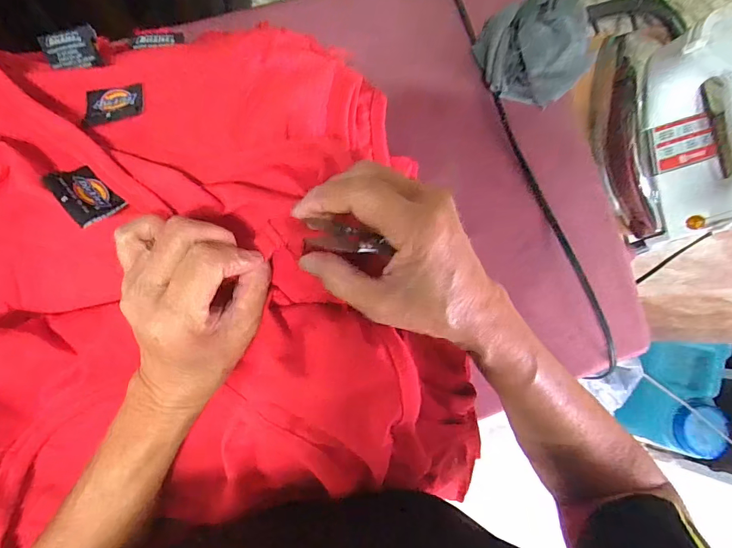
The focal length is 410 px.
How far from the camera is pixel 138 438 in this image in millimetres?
235

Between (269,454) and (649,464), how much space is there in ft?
0.89

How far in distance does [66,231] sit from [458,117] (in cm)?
37.0

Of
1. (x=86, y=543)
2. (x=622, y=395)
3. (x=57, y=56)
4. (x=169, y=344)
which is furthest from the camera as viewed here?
(x=622, y=395)

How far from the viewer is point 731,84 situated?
0.41 m

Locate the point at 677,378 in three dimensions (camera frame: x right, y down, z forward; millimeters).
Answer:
(739, 253, 1037)

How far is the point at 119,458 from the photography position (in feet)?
0.77

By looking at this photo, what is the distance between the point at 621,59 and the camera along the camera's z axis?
49.3 cm

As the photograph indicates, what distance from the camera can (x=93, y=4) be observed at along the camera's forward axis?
0.48m

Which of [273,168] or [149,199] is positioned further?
[273,168]

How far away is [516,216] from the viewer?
0.45 metres

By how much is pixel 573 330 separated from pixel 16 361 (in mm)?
496

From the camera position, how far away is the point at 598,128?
504 mm

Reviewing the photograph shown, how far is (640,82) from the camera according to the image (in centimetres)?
46.8

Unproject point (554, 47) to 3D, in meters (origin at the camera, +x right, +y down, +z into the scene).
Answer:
(0.169, -0.206, 0.398)

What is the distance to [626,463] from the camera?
0.30 m

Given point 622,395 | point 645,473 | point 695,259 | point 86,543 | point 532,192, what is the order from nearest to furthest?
point 86,543 < point 645,473 < point 532,192 < point 695,259 < point 622,395

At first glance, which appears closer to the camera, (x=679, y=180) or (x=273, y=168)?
(x=273, y=168)

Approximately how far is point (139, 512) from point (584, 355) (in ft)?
1.45

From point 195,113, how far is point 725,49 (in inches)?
18.41

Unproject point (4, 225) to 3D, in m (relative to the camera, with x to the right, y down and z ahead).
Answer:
(-0.247, -0.033, 0.256)

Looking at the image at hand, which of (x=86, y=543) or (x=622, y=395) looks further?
(x=622, y=395)

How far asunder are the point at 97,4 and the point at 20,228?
0.39 metres
